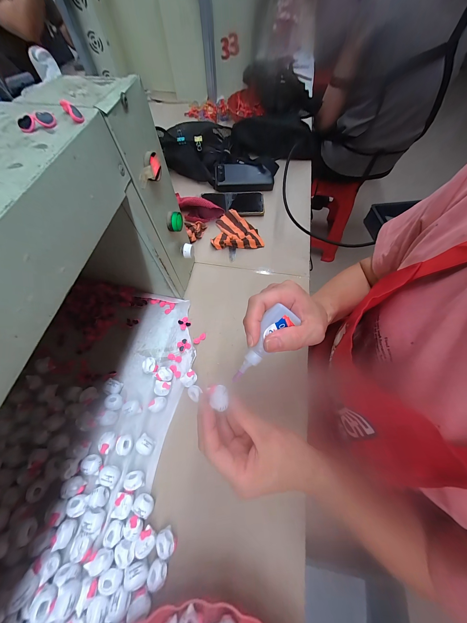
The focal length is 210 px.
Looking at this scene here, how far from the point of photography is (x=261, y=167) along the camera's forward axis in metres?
0.55

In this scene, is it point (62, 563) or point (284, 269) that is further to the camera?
point (284, 269)

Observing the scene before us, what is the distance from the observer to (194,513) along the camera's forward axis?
0.925 ft

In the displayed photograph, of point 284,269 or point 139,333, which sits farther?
point 284,269

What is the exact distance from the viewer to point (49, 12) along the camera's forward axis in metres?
0.83

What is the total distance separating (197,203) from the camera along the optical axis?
493mm

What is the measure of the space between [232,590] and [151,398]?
0.24 m

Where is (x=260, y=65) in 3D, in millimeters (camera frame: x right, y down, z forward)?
(98, -884, 754)

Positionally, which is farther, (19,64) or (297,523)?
(19,64)

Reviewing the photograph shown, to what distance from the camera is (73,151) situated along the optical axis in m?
0.15

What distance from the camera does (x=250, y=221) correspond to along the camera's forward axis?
1.677 ft

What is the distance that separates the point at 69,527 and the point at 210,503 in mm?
170

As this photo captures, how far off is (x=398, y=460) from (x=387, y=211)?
181.2 cm

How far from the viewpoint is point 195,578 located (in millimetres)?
251

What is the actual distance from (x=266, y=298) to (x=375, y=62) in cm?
95.8

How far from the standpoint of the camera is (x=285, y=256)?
18.50 inches

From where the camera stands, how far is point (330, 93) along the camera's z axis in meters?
0.74

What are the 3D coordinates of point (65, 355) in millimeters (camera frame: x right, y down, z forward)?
(-287, 75, 359)

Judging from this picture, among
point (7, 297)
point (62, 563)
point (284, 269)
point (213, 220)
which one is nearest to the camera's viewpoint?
point (7, 297)

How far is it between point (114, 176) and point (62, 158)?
0.182ft

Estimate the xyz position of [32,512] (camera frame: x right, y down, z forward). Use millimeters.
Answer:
(-244, 245, 255)

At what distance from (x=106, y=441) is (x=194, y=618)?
211 millimetres

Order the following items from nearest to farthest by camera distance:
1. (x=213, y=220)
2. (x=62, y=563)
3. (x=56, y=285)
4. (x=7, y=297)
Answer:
(x=7, y=297), (x=56, y=285), (x=62, y=563), (x=213, y=220)
